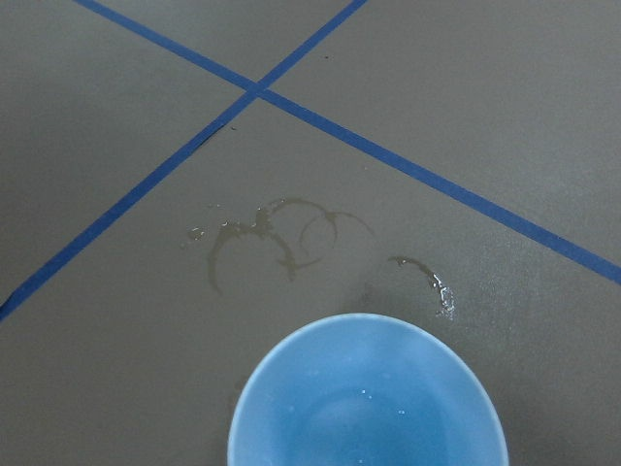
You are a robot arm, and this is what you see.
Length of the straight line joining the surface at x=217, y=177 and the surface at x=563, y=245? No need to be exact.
about 21 centimeters

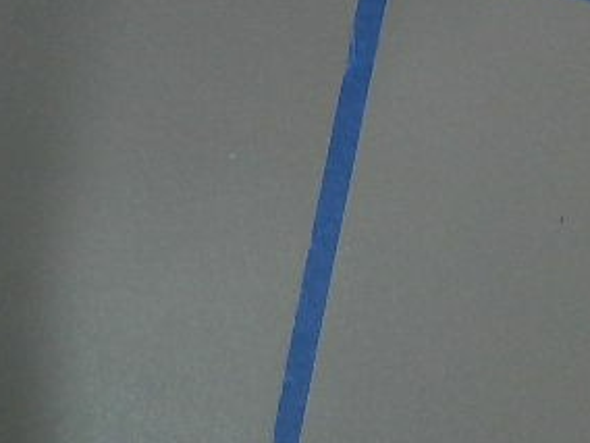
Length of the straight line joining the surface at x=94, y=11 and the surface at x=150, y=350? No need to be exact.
about 12 centimeters

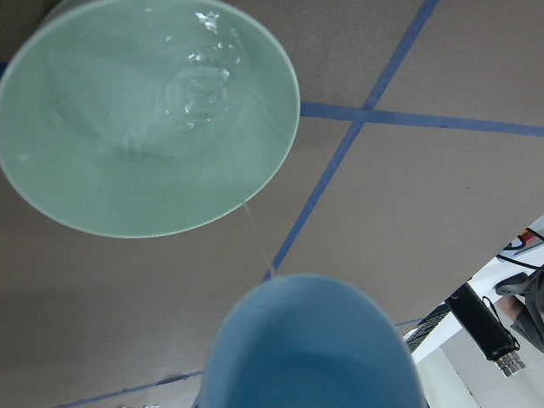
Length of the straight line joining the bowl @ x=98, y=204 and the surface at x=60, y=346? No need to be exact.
about 21 centimeters

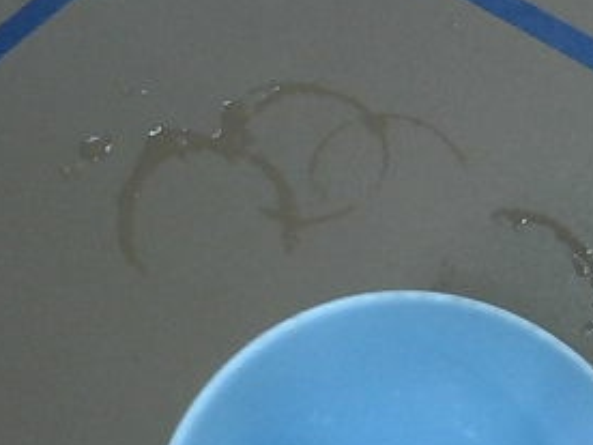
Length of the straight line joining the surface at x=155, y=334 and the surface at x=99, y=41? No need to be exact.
about 10 centimeters

